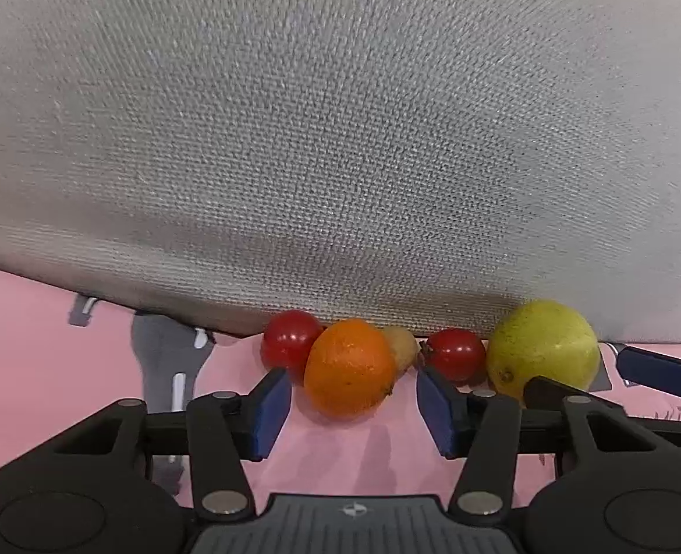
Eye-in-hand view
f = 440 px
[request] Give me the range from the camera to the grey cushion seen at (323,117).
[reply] About 16.6 cm.
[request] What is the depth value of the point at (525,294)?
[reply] About 24.0 cm.
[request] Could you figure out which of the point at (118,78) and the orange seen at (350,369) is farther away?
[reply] The orange seen at (350,369).
